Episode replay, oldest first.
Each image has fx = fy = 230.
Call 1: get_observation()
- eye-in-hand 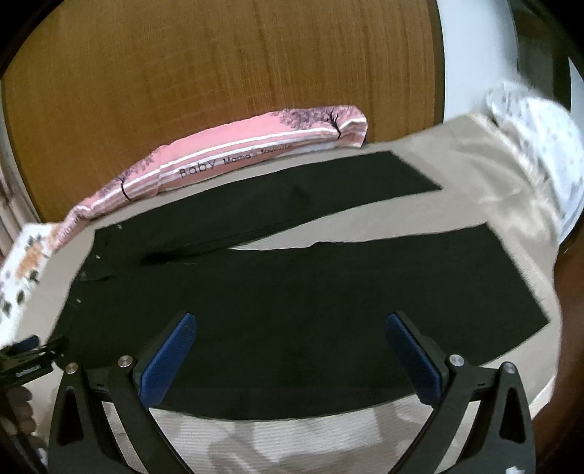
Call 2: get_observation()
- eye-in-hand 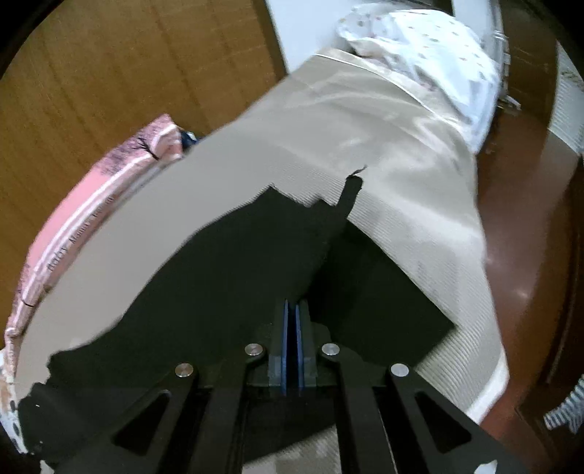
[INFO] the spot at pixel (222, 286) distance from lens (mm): 185
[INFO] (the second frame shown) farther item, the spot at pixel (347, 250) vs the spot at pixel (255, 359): spot at pixel (347, 250)
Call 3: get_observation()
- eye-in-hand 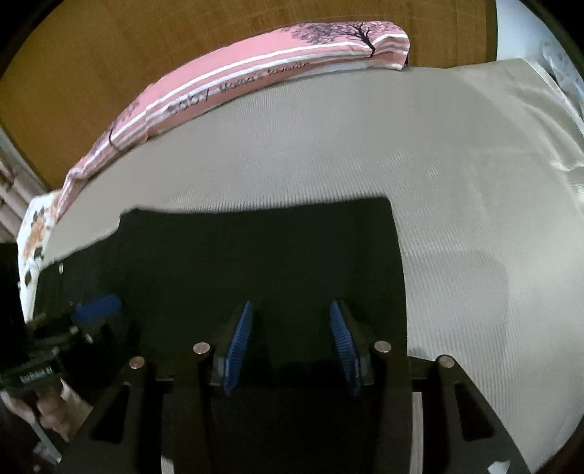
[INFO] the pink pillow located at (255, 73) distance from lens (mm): 300
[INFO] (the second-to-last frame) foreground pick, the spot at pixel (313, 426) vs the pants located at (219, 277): spot at pixel (313, 426)
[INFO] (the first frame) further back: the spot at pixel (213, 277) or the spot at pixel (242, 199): spot at pixel (242, 199)
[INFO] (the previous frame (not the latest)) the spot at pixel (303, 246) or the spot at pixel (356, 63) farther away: spot at pixel (356, 63)
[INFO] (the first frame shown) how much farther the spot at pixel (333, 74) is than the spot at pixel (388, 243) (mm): 233
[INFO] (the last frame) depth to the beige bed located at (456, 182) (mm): 151
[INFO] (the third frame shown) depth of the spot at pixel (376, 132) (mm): 205
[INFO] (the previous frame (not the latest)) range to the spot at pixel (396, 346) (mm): 140
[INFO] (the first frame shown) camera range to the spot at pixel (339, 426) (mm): 135
